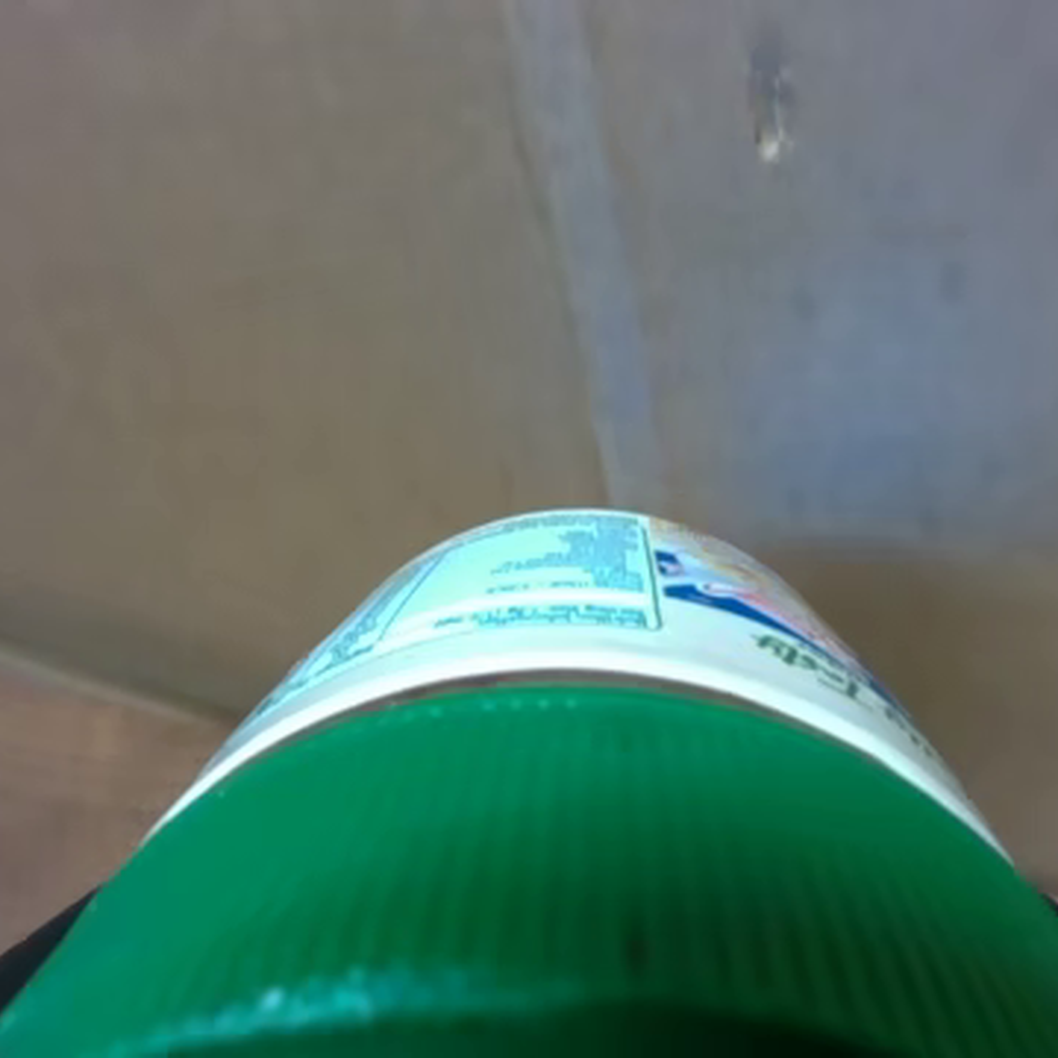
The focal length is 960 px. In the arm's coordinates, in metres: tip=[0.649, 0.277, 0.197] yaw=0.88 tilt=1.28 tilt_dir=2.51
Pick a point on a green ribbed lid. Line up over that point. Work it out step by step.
Green ribbed lid: at (592, 853)
Where the gripper would land: (580, 874)
Gap right in the image ≈ 0.007 m
Gap up in the image ≈ -0.018 m (measured parallel to the ground, though from here the point appears above the landing spot)
Image right, in the arm's axes = (cos(yaw), sin(yaw)) = (cos(0.88), sin(0.88)) = (0.637, 0.771)
Image up, in the arm's axes = (-sin(yaw), cos(yaw)) = (-0.771, 0.637)
Move = gap right · image right + gap up · image up = 0.007 · (0.637, 0.771) + (-0.018) · (-0.771, 0.637) = (0.018, -0.006) m
Target = tip + move = (0.649, 0.277) + (0.018, -0.006) = (0.667, 0.271) m
Length of the move = √(0.018² + (-0.006)²) = 0.019 m
Lined up before the move (within 0.02 m)? 0.019 < 0.02, so yes
